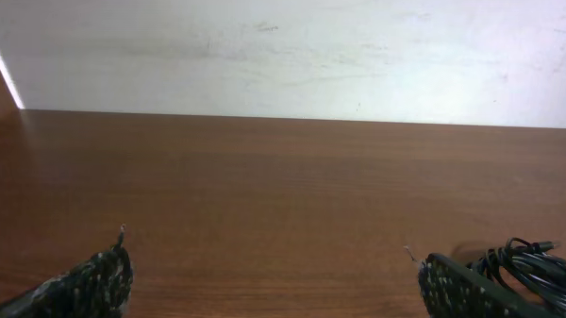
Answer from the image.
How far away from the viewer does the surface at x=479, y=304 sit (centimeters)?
Roughly 7.1 cm

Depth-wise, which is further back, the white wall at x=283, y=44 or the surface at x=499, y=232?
The white wall at x=283, y=44

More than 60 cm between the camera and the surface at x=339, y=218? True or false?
False

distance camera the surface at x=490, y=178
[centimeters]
Roughly 45.5 cm

